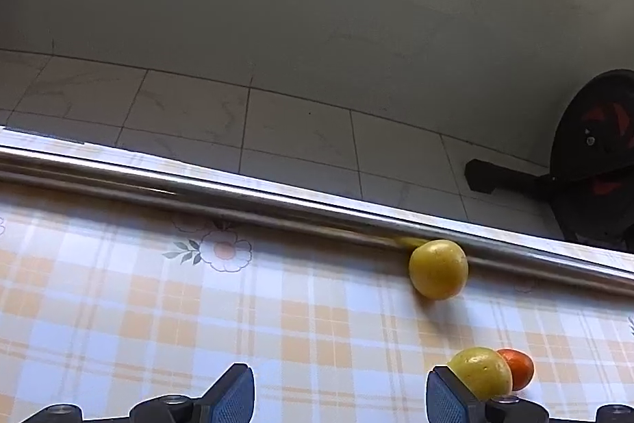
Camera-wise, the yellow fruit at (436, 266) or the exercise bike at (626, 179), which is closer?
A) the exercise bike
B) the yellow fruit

B

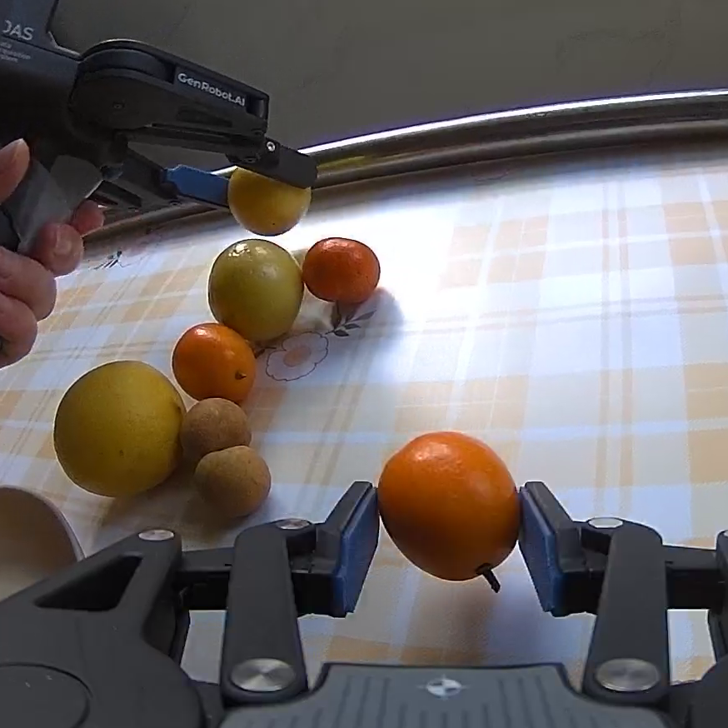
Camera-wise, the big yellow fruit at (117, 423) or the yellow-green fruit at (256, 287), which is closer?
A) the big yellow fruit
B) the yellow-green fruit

A

